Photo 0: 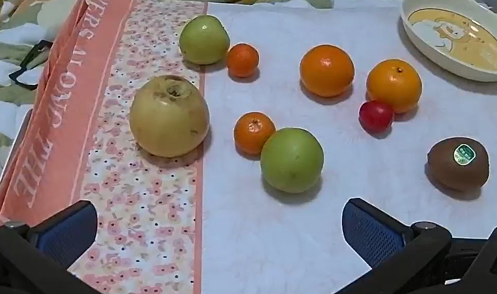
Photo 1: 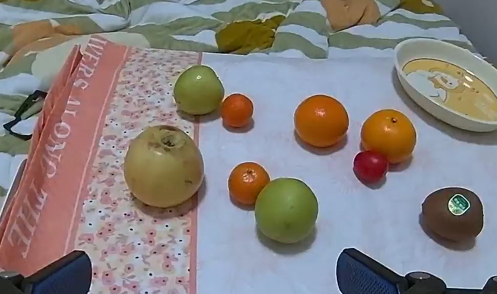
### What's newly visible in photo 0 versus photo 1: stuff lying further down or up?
down

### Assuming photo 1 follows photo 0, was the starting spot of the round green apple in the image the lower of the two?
no

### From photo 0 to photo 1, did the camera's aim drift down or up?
up

